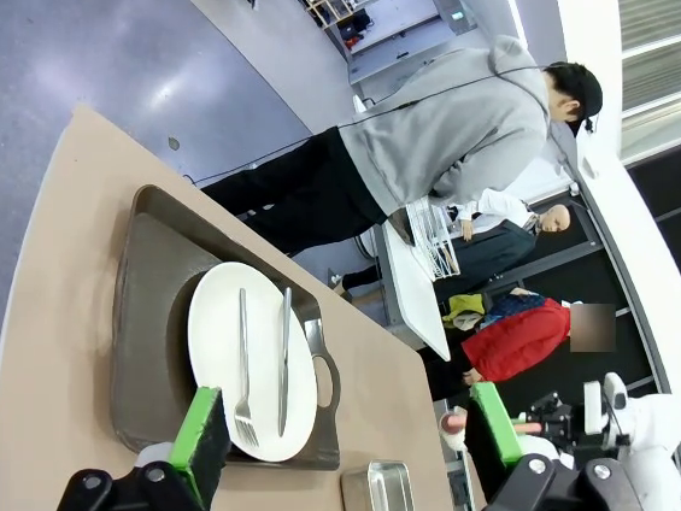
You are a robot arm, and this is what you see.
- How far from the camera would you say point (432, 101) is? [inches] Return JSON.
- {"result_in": 42.9}
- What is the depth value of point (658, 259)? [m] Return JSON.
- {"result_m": 3.379}
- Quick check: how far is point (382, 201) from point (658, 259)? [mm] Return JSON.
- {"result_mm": 3619}
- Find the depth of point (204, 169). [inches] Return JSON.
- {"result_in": 75.8}
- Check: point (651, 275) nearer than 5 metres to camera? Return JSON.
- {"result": true}
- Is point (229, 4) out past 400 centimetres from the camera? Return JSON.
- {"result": false}
